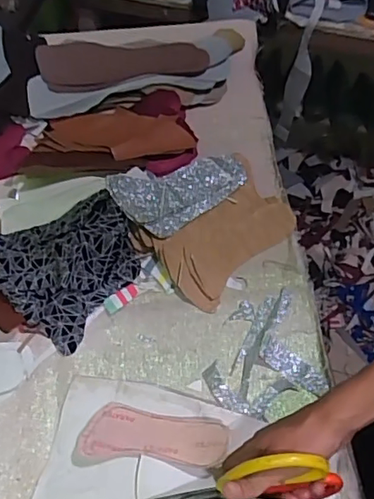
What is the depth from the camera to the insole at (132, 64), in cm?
81.5
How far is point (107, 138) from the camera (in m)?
0.754
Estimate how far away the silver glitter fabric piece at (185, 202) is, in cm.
70.6
